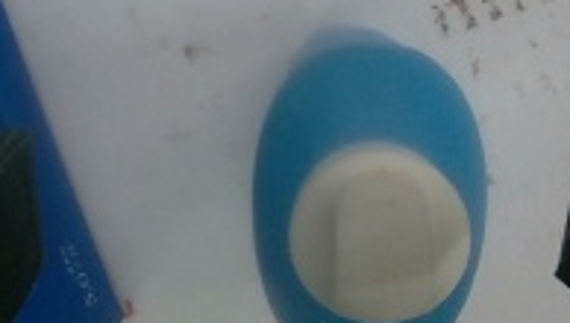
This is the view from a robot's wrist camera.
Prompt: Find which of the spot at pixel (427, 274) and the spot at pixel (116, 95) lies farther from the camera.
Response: the spot at pixel (116, 95)

